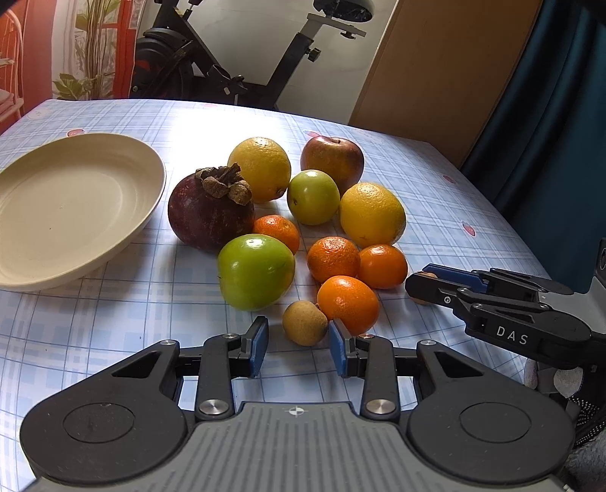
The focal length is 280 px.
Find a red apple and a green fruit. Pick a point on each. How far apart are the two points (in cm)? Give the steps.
Red apple: pixel (339, 158), depth ≈ 26.0 cm
Green fruit: pixel (255, 263), depth ≈ 14.9 cm
Offset in the image plane ≈ 11.6 cm
Depth offset = 26.0 - 14.9 = 11.1 cm
Distance = sqrt(offset in the image plane^2 + depth offset^2) = sqrt(11.6^2 + 11.1^2) = 16.1 cm
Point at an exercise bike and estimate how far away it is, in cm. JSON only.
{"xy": [167, 53], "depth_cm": 83.8}
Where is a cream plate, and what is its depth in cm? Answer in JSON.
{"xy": [76, 198], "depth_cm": 18.7}
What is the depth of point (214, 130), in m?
0.361
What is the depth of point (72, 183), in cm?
19.5
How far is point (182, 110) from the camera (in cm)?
39.2
